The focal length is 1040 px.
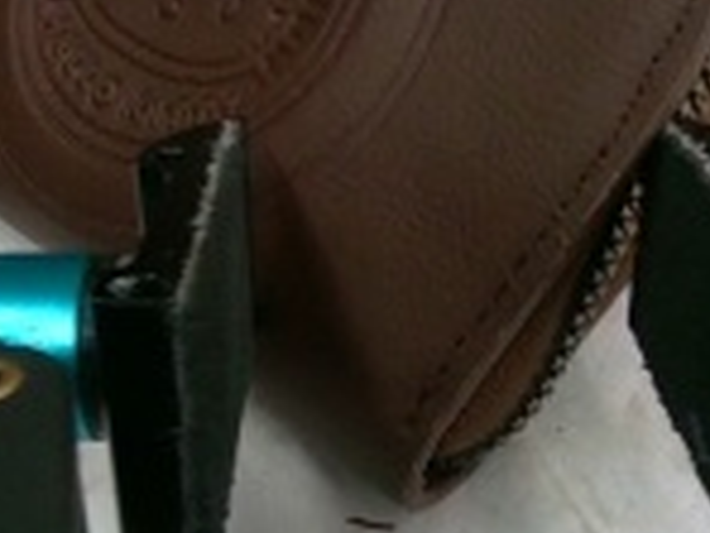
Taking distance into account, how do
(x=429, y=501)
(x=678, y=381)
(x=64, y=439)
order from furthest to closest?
1. (x=429, y=501)
2. (x=678, y=381)
3. (x=64, y=439)

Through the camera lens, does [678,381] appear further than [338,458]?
No

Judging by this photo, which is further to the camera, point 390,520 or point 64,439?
point 390,520

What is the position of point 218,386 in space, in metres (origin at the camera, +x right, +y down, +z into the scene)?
(-0.011, 0.010, 0.086)

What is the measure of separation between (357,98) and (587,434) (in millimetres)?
48

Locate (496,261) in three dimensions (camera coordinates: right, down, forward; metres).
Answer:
(0.015, -0.001, 0.110)

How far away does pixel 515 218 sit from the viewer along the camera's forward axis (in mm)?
110

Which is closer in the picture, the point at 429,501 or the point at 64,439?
the point at 64,439

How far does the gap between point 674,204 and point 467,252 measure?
0.02 meters

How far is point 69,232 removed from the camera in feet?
0.40

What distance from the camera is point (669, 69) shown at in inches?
4.19

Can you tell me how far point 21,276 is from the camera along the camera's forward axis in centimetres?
8.8

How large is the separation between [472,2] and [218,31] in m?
0.03

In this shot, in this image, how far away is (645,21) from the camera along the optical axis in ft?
0.36

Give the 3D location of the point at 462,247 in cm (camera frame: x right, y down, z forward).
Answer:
(1.2, -0.2, 11.1)

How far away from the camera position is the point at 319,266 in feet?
0.36

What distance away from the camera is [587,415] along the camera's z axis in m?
0.12

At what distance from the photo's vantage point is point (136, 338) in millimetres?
75

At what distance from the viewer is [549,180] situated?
108 mm

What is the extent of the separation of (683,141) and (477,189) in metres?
0.02

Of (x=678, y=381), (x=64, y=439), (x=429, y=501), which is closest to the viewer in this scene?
(x=64, y=439)

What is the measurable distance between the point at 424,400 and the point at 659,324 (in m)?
0.03
